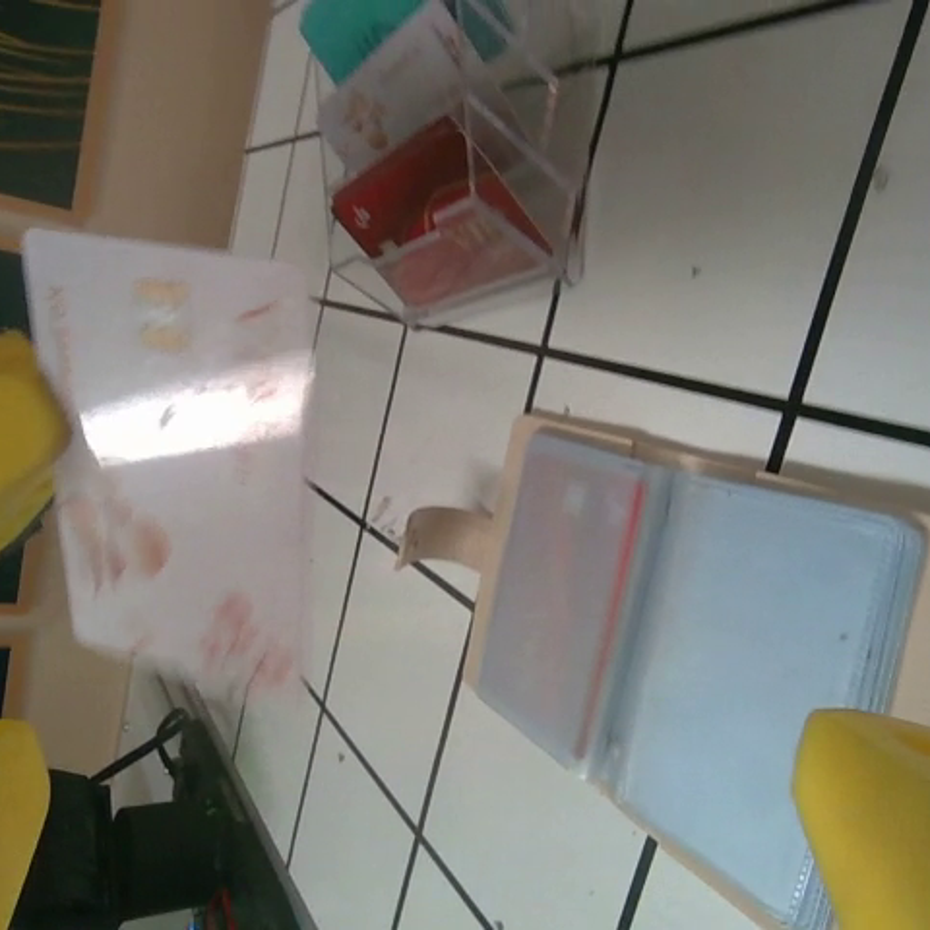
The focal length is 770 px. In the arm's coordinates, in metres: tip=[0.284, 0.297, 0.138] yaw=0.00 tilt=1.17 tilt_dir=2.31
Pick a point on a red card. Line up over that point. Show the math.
Red card: pixel (576, 601)
Where the gripper would land: (925, 720)
Offset right in the image ≈ -0.090 m
Offset up in the image ≈ 0.034 m
Image right, in the arm's axes = (cos(yaw), sin(yaw)) = (cos(0.00), sin(0.00)) = (1.000, 0.000)
Image up, in the arm's axes = (-sin(yaw), cos(yaw)) = (0.000, 1.000)
Move = offset right × image right + offset up × image up = -0.090 × (1.000, 0.000) + 0.034 × (0.000, 1.000) = (-0.090, 0.034) m
Goal = tip + move = (0.284, 0.297) + (-0.090, 0.034) = (0.194, 0.331) m
Length of the move = √((-0.090)² + 0.034²) = 0.096 m
Already lined up (within 0.02 m)? 0.096 ≥ 0.02, so no
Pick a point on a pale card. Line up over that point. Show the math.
Pale card: pixel (179, 465)
Where the gripper would land: (925, 720)
Offset right in the image ≈ -0.046 m
Offset up in the image ≈ 0.047 m
Image right, in the arm's axes = (cos(yaw), sin(yaw)) = (cos(0.00), sin(0.00)) = (1.000, 0.000)
Image up, in the arm's axes = (-sin(yaw), cos(yaw)) = (0.000, 1.000)
Move = offset right × image right + offset up × image up = -0.046 × (1.000, 0.000) + 0.047 × (0.000, 1.000) = (-0.046, 0.047) m
Goal = tip + move = (0.284, 0.297) + (-0.046, 0.047) = (0.238, 0.344) m
Length of the move = √((-0.046)² + 0.047²) = 0.066 m
Already lined up (within 0.02 m)? 0.066 ≥ 0.02, so no
